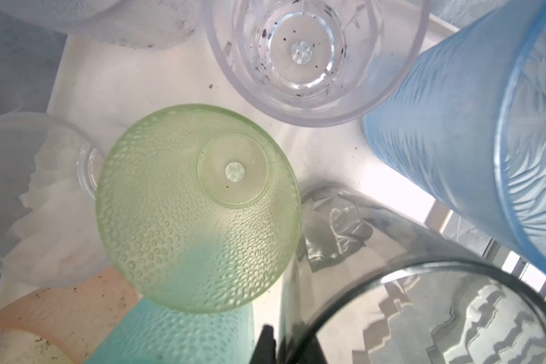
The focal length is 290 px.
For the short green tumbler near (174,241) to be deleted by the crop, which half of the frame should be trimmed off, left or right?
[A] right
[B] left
[B] left
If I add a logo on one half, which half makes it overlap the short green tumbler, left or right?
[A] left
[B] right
[A] left
